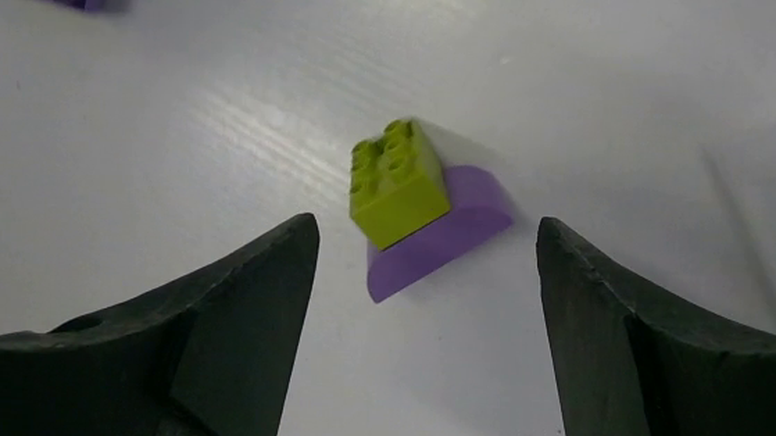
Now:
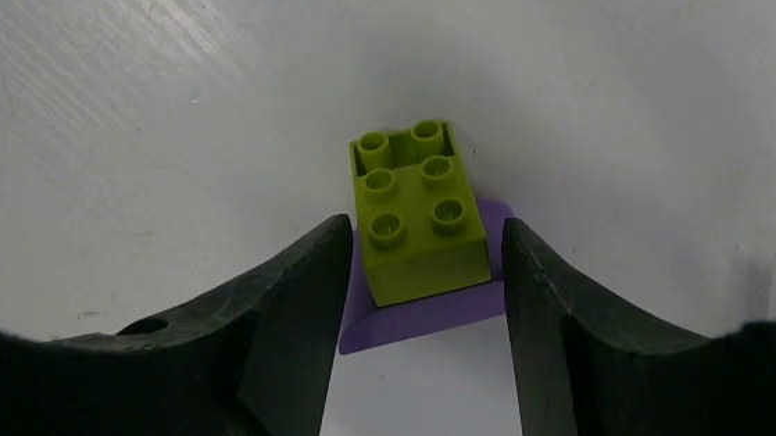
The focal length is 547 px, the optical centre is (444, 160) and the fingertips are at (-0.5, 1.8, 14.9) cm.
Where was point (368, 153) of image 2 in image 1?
[356, 153]
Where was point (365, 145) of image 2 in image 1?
[355, 149]
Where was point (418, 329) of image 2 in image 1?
[424, 269]
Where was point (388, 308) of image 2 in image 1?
[388, 250]
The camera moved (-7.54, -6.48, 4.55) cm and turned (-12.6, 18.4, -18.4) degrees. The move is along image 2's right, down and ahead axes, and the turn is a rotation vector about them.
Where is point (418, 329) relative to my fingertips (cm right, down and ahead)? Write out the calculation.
Same point in image 1: (424, 269)
Lens distortion: small
With the camera's turn undone = (424, 269) rotated by (12.6, -18.4, 18.4) degrees = (227, 110)
Parallax in y = 110 - 329 = -219 px
Pixels from centre = 110 - 160 = -50 px
Depth = (focal length · move down - pixels from centre · move ahead) / parallax = (547 · (-6.48) - (-50) · 4.55) / (-219) = (-3544.56 - (-227.5)) / (-219) = -3317.06 / (-219) = 15.1 cm
Right of the camera = (x - centre x) · depth / focal length = (418 - 444) · 15.1 / 547 = -0.7 cm
Down from the camera = (y - centre y) · depth / focal length = (329 - 160) · 15.1 / 547 = 4.7 cm
From the fingertips = (right, down, depth) - fingertips = (-0.7, 4.7, 15.1) - (-0.5, 1.8, 14.9) = (-0.2, 2.9, 0.2) cm
Between the fingers? no
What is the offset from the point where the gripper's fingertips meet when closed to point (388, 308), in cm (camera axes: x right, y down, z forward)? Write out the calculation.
Same point in image 1: (388, 250)
Lens distortion: small
With the camera's turn undone = (388, 250) rotated by (12.6, -18.4, 18.4) degrees = (193, 78)
Parallax in y = 78 - 308 = -230 px
Pixels from centre = 78 - 160 = -82 px
Depth = (focal length · move down - pixels from centre · move ahead) / parallax = (547 · (-6.48) - (-82) · 4.55) / (-230) = (-3544.56 - (-373.1)) / (-230) = -3171.46 / (-230) = 13.8 cm
Right of the camera = (x - centre x) · depth / focal length = (388 - 444) · 13.8 / 547 = -1.4 cm
Down from the camera = (y - centre y) · depth / focal length = (308 - 160) · 13.8 / 547 = 3.7 cm
From the fingertips = (right, down, depth) - fingertips = (-1.4, 3.7, 13.8) - (-0.5, 1.8, 14.9) = (-0.9, 1.9, -1.1) cm
Between the fingers? yes
